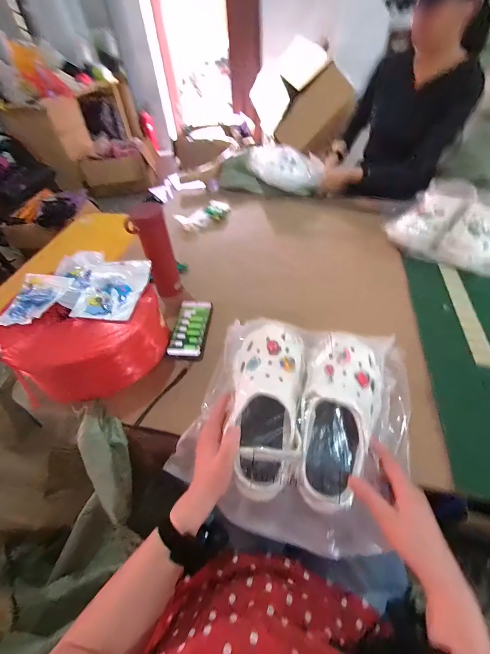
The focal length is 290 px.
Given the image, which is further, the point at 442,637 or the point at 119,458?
the point at 119,458

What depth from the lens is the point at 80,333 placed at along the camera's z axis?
510 mm

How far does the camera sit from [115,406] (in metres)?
0.559

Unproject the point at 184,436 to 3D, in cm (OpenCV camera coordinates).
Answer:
(-10.5, 19.0, 50.1)

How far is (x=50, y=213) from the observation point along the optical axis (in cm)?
186.2

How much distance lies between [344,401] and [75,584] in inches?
21.46

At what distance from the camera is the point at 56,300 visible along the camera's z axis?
53.0 centimetres

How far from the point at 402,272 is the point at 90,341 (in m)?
0.747

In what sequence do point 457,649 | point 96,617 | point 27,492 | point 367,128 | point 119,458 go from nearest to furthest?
point 457,649
point 96,617
point 119,458
point 27,492
point 367,128

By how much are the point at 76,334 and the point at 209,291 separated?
1.202 ft

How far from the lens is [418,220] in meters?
0.813

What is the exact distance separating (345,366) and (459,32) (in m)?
1.146

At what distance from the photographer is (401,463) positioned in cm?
46.2

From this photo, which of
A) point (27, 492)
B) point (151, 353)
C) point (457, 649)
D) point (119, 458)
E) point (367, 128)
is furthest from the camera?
point (367, 128)

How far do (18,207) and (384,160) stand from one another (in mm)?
2212

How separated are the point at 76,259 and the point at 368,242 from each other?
0.760m

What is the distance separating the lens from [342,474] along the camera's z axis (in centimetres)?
38.8

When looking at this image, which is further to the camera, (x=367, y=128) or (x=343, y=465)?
(x=367, y=128)

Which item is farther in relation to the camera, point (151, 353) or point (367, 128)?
point (367, 128)

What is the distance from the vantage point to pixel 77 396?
0.629 meters

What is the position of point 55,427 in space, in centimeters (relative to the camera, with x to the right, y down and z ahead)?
(-45.5, 24.2, 69.5)

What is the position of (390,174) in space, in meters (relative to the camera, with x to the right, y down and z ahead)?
(0.615, -0.640, 1.217)

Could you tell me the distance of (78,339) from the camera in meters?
0.510
